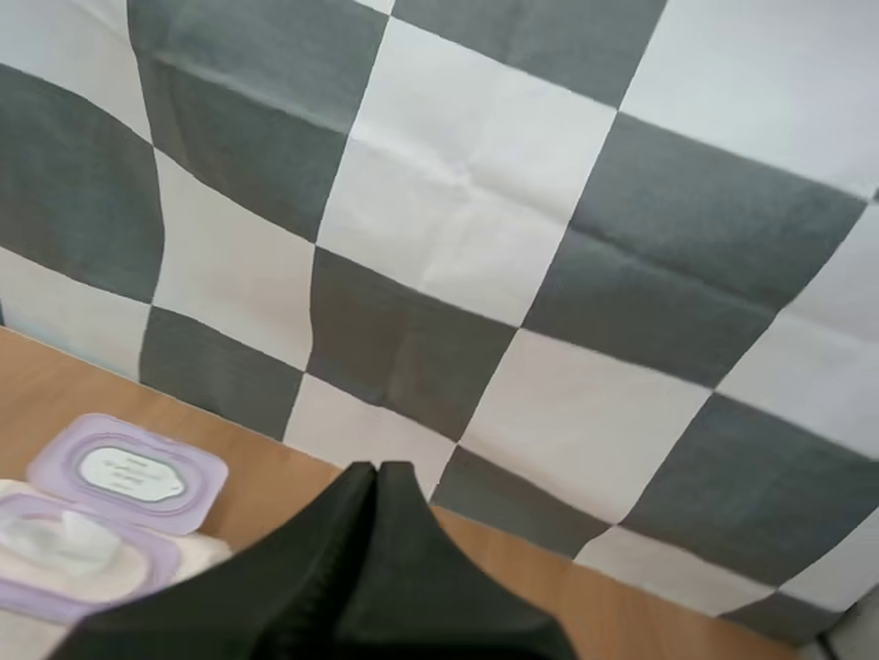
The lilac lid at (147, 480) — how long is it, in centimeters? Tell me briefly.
A ruler laid along the lilac lid at (147, 480) would read about 11.5 centimeters.
